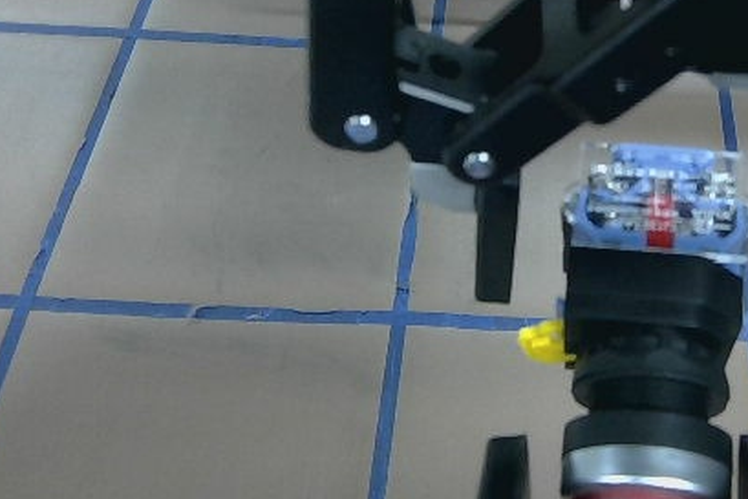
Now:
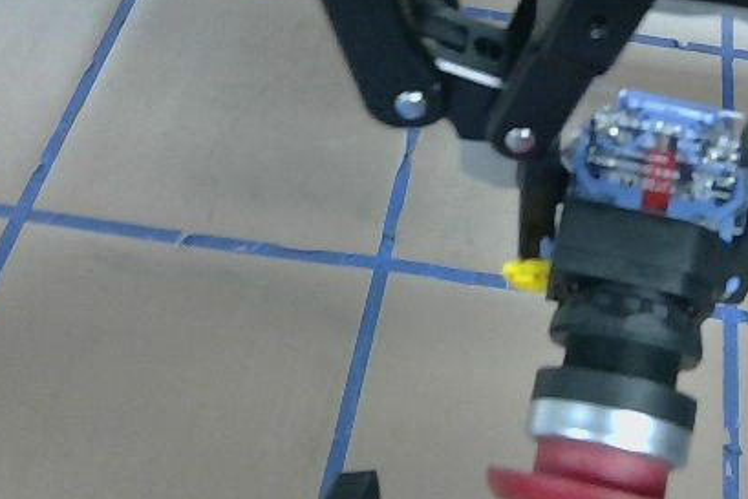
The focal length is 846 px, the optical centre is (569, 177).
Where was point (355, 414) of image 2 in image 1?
[387, 475]
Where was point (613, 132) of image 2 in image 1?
moved
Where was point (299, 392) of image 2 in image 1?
[327, 458]
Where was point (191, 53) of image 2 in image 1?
[184, 121]
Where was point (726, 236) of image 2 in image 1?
moved
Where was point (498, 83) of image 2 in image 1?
moved
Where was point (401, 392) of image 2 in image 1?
[431, 447]
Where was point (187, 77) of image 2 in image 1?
[182, 146]
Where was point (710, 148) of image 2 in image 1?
moved
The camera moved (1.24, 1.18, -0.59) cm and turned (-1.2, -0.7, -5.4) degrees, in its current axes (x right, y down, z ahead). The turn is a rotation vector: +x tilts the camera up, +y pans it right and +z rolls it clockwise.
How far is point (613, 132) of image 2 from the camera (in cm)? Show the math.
In image 1: it moved, so can't triangulate
Depth by eye ≈ 17.8 cm
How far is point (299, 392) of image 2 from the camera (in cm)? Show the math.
In image 1: (327, 458)
Lens distortion: small
Corrected for the turn = (327, 458) rotated by (1.2, 0.7, 5.4) degrees = (315, 414)
Shift in y = 414 - 392 = 22 px
Pixels from centre = 414 - 177 = 237 px
Depth = (focal length · move down - pixels from centre · move ahead) / shift = (846 · 1.18 - 237 · (-0.59)) / 22 = (998.28 - (-139.83)) / 22 = 1138.11 / 22 = 51.7 cm
